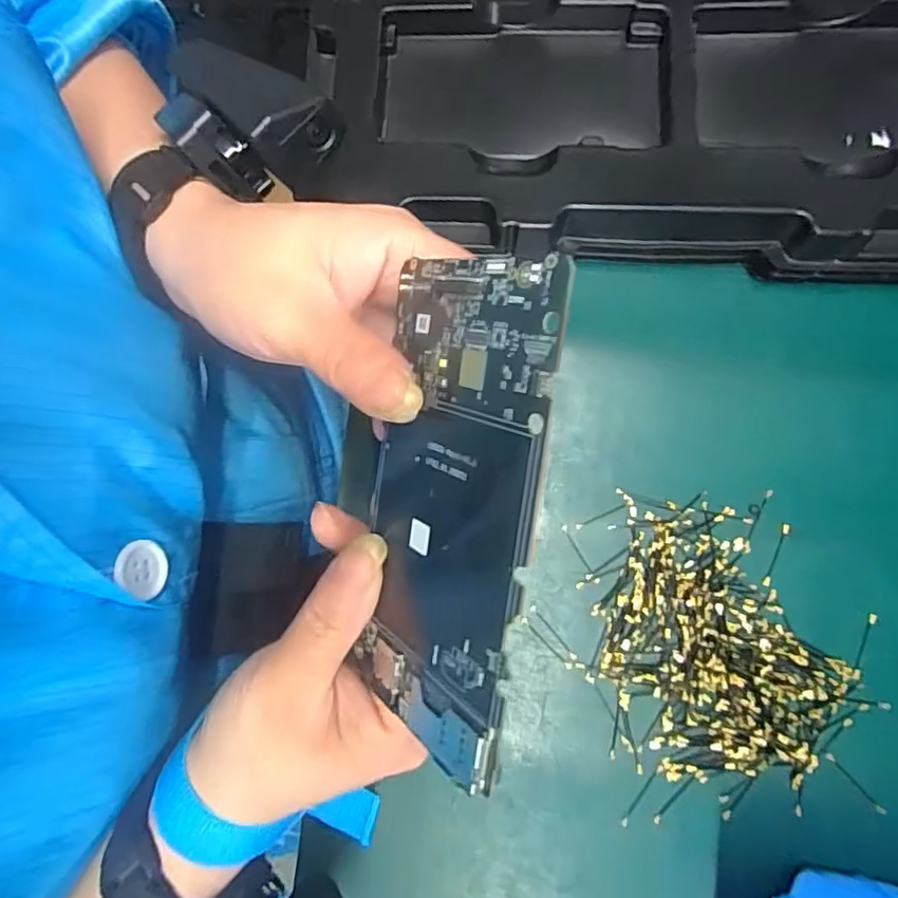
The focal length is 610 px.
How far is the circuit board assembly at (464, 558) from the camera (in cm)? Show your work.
Edges: (552, 253), (470, 795)
Physical size ~ 14.8 cm
Apparent size = sqrt((552 - 470)**2 + (795 - 253)**2) = 548 px
Distance from the camera = focal length * physical size / apparent size = 610 * 14.8 / 548 = 16.5 cm
